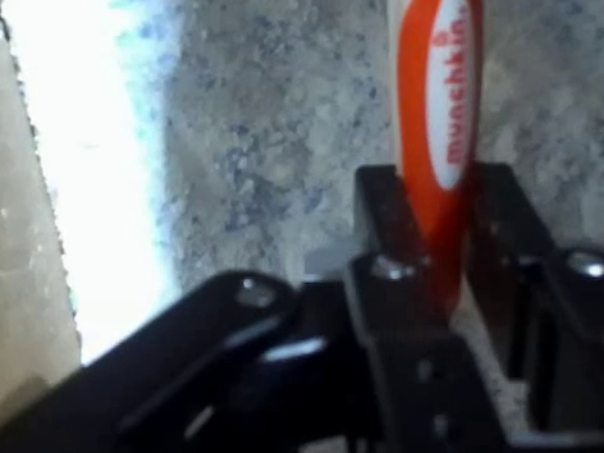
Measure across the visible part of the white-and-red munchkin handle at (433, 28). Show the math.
Actual size ≈ 1.4 cm
Edges: (390, 30), (481, 26)
Apparent size = √((481 − 390)² + (30 − 26)²) = 91 px
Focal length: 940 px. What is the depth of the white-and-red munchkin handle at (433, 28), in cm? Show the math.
Depth = focal length × actual size ÷ apparent size = 940 × 1.4 ÷ 91 = 14.5 cm
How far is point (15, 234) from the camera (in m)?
0.162
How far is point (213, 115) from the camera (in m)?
0.212
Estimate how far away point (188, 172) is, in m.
0.212
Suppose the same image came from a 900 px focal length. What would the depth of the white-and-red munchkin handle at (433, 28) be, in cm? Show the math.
Depth = focal length × actual size ÷ apparent size = 900 × 1.4 ÷ 91 = 13.8 cm
